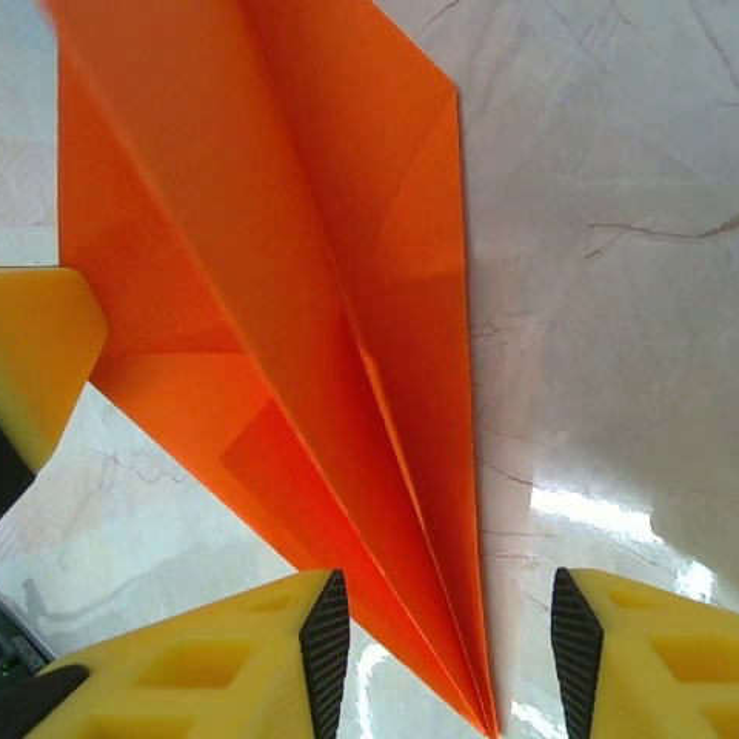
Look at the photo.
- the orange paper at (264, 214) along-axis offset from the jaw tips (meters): 0.05
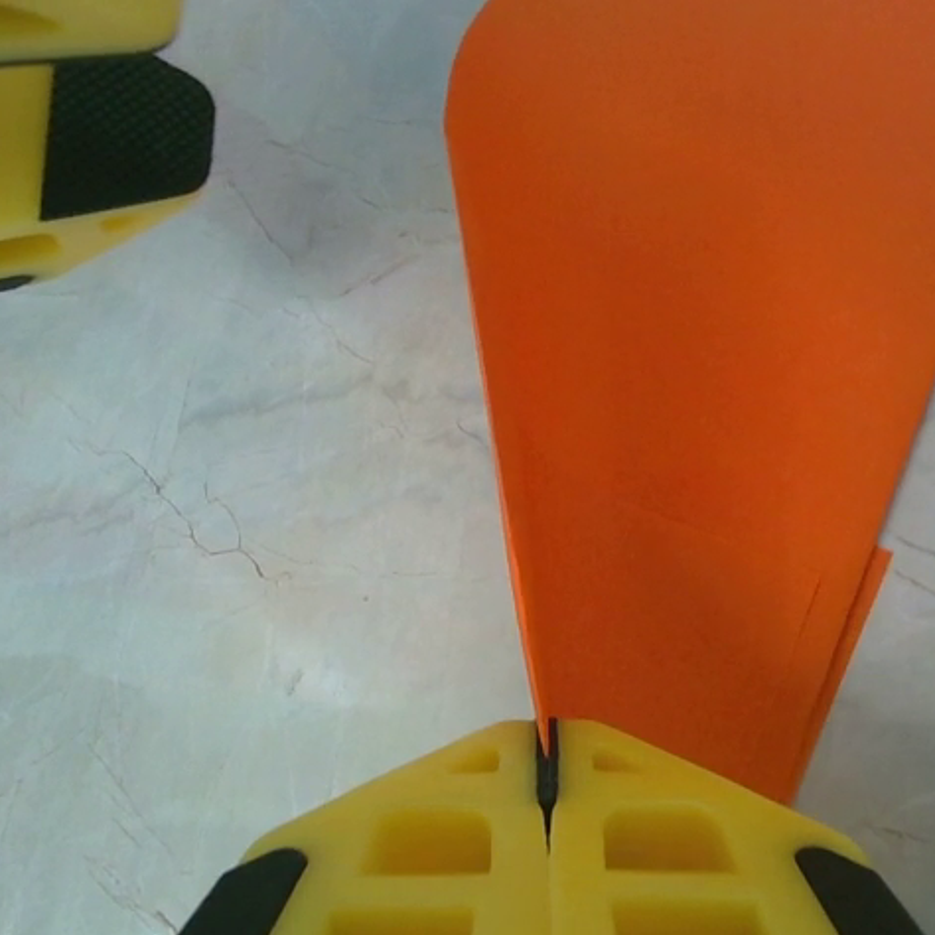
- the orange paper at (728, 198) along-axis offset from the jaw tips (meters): 0.07
